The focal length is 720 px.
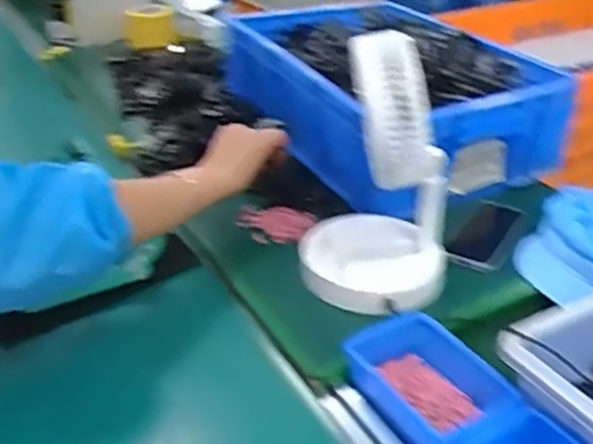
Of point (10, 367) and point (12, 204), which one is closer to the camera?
point (12, 204)

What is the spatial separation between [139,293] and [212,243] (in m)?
0.143

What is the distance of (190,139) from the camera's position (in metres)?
1.150

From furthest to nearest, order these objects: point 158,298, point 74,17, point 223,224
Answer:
point 74,17, point 223,224, point 158,298

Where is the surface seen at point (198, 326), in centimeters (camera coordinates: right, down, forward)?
(-11.1, 11.7, 82.2)

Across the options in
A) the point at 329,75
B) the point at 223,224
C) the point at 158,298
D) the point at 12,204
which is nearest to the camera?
the point at 12,204

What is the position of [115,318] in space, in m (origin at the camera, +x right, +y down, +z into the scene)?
(-0.202, 0.107, 0.814)

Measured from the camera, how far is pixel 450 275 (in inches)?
32.89

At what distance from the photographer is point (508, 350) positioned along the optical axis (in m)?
0.669

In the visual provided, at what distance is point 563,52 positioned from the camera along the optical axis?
1.682 meters

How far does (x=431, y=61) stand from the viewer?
1.053 meters

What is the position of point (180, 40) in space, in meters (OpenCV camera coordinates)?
(-0.272, -0.426, 1.656)

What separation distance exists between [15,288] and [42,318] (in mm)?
109

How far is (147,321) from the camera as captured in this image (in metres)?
0.823

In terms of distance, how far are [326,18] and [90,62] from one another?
53.7 centimetres

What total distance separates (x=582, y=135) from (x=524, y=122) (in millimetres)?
526

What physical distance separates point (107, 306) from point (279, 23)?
2.125ft

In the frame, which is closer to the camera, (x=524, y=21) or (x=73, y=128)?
(x=73, y=128)

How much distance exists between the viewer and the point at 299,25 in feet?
4.117

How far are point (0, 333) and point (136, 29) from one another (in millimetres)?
920

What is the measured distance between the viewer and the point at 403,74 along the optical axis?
674 millimetres

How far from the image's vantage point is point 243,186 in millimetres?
918
